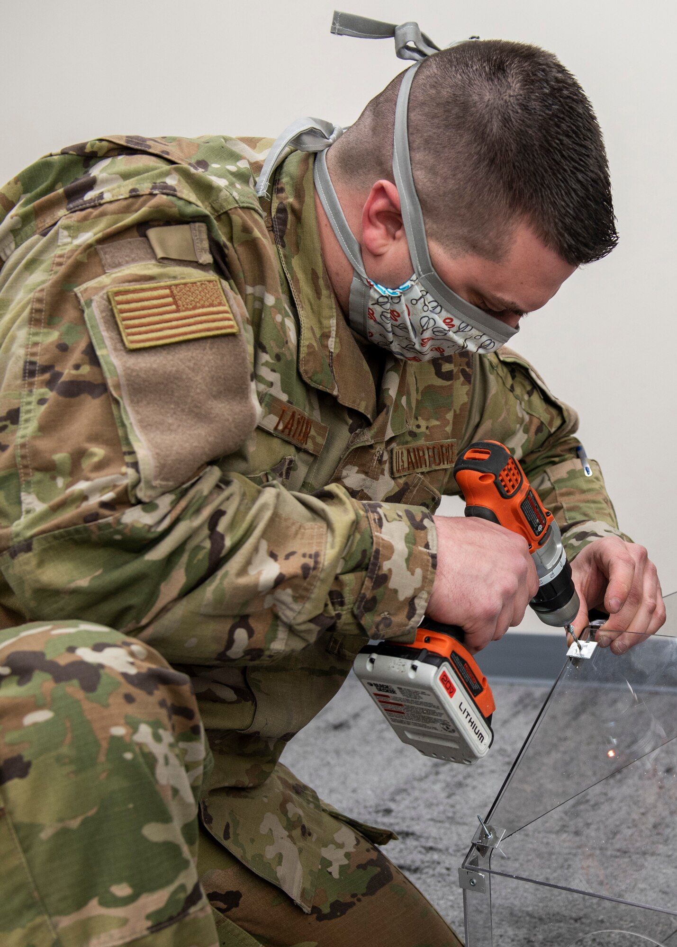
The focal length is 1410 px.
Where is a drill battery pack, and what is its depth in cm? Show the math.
Pixel: (431, 693)
Edge pixels: (382, 642), (486, 750)
Size in the image = √((486 − 382)² + (750 − 642)²) = 150 px
Physical size ≈ 10.8 cm
Distance = focal length × physical size ÷ size in the image = 1410 × 10.8 ÷ 150 = 101.5 cm
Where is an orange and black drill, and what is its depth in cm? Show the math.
Pixel: (437, 650)
Edge pixels: (417, 747), (525, 477)
Size in the image = √((525 − 417)² + (747 − 477)²) = 291 px
Physical size ≈ 21.4 cm
Distance = focal length × physical size ÷ size in the image = 1410 × 21.4 ÷ 291 = 103.7 cm
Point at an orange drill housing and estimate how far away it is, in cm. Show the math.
Pixel: (501, 491)
Edge pixels: (465, 450), (544, 540)
Size in the image = √((544 − 465)² + (540 − 450)²) = 120 px
Physical size ≈ 9.1 cm
Distance = focal length × physical size ÷ size in the image = 1410 × 9.1 ÷ 120 = 106.9 cm
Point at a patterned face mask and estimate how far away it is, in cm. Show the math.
Pixel: (427, 291)
Edge pixels: (338, 13), (432, 357)
Size in the image = √((432 − 338)² + (357 − 13)²) = 357 px
Physical size ≈ 28.3 cm
Distance = focal length × physical size ÷ size in the image = 1410 × 28.3 ÷ 357 = 111.8 cm
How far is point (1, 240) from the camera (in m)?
1.022
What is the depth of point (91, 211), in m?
0.980
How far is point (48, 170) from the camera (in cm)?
103.7
